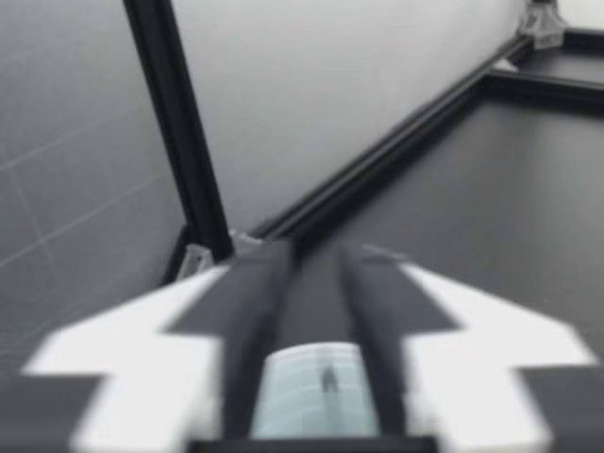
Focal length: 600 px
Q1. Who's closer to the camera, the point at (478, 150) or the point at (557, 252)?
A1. the point at (557, 252)

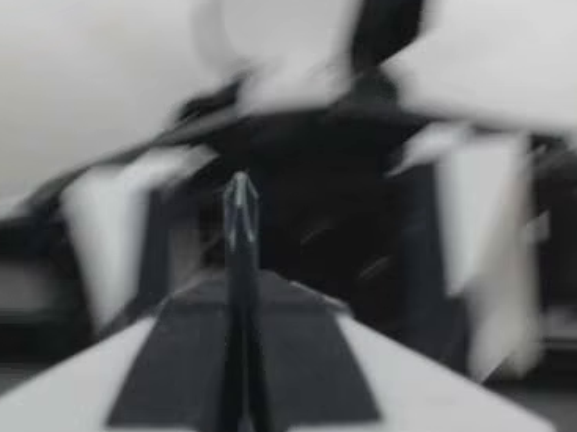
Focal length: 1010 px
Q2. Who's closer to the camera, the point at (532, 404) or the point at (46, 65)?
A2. the point at (532, 404)

